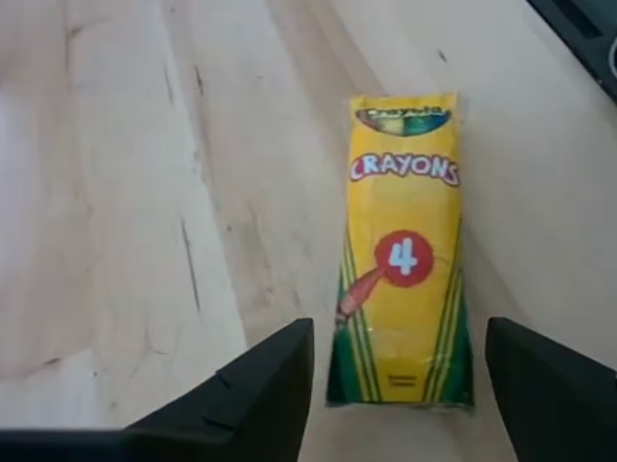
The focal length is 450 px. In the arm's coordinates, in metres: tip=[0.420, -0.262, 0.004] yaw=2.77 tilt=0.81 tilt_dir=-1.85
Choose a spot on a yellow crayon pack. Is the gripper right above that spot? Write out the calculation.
Yellow crayon pack: pixel (402, 355)
Where the gripper would land: (402, 334)
Error right in the picture ≈ 0.000 m
Error up in the picture ≈ -0.008 m
Picture right, in the arm's axes = (cos(yaw), sin(yaw)) = (cos(2.77), sin(2.77)) = (-0.932, 0.363)
Picture up, in the arm's axes = (-sin(yaw), cos(yaw)) = (-0.363, -0.932)
Move = error right · picture right + error up · picture up = 0.000 · (-0.932, 0.363) + (-0.008) · (-0.363, -0.932) = (0.003, 0.007) m
New position = tip + move = (0.420, -0.262) + (0.003, 0.007) = (0.423, -0.255) m
Length of the move = √(0.003² + 0.007²) = 0.008 m
Lined up (within 0.02 m)? 0.008 < 0.02, so yes
